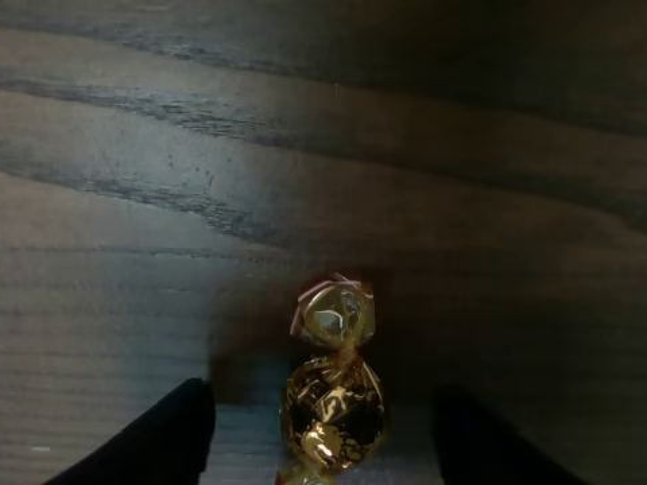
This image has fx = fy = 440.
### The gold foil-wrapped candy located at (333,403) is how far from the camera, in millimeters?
87

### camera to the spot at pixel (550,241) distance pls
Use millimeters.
94

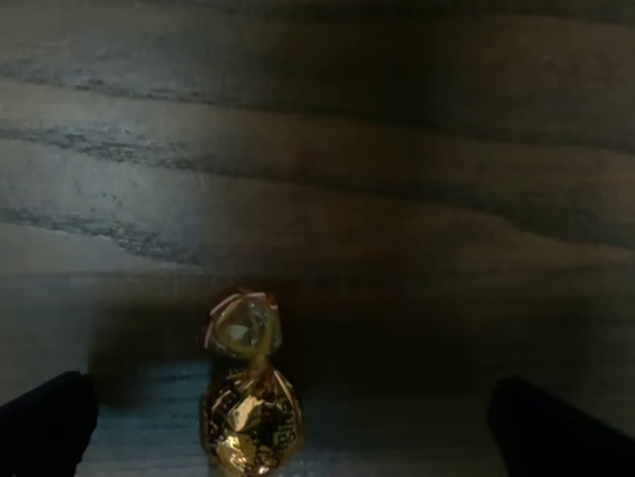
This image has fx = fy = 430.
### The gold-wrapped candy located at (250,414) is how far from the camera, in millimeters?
90

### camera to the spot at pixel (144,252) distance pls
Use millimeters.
95

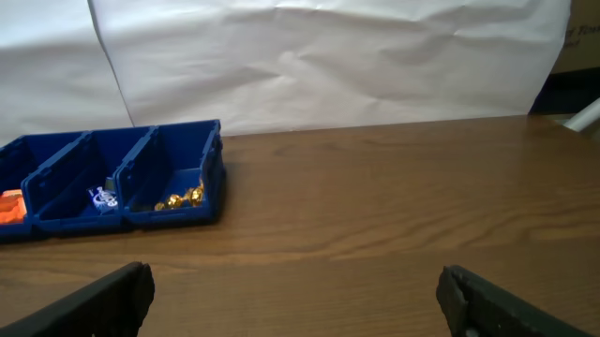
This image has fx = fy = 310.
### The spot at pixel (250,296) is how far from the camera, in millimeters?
290

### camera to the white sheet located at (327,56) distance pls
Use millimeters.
542

